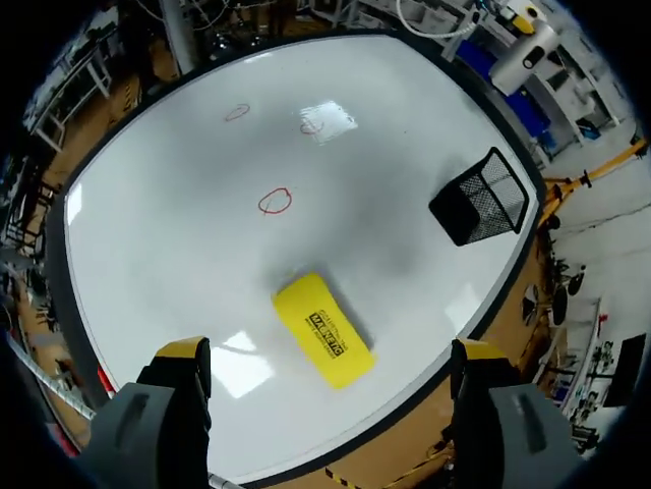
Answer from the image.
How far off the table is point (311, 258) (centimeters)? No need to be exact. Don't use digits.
zero centimetres

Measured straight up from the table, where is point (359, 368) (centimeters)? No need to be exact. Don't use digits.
three centimetres

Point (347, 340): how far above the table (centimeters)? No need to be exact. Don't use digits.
three centimetres

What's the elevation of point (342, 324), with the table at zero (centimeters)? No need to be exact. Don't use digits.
three centimetres

